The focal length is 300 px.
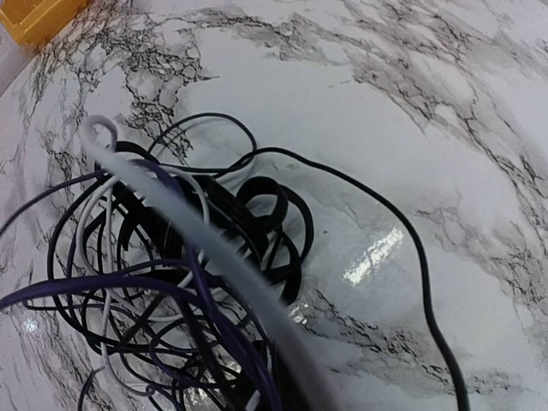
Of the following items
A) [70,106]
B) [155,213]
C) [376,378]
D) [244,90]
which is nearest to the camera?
[376,378]

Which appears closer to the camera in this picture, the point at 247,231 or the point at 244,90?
the point at 247,231

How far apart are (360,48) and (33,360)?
0.929 feet

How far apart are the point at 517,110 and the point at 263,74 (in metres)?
0.148

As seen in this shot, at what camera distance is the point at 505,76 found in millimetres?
124

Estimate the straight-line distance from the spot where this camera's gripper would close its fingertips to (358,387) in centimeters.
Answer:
4.2

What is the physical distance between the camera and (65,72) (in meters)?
0.217

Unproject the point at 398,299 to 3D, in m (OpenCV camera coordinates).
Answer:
(0.053, 0.039, 0.107)

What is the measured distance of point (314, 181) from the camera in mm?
130

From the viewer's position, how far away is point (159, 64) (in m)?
0.180

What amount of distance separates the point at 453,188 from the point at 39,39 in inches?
17.18

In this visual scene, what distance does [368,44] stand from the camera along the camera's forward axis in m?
0.149

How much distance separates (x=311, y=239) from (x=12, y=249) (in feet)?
0.708

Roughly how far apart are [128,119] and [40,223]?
9.6cm

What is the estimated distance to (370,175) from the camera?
0.125 m

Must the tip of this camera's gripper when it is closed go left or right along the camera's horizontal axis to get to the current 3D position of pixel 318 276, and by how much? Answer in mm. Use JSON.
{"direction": "right", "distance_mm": 20}

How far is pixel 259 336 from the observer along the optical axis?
11.0cm

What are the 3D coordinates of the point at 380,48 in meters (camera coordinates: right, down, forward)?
(0.066, -0.090, 0.146)

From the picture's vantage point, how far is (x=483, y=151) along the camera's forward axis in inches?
4.56

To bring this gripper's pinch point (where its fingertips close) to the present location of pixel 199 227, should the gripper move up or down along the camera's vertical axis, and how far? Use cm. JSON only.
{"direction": "up", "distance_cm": 4.3}

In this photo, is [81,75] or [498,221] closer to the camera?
[498,221]

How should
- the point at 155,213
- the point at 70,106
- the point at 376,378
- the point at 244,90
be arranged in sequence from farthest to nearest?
1. the point at 70,106
2. the point at 244,90
3. the point at 155,213
4. the point at 376,378

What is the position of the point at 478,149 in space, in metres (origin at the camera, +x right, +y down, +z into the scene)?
(0.103, -0.026, 0.117)

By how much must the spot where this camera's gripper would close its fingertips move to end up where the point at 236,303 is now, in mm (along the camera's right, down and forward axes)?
(-14, -11, 23)

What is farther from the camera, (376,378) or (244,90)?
(244,90)

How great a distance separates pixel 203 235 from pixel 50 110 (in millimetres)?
210

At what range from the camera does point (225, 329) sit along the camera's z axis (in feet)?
0.246
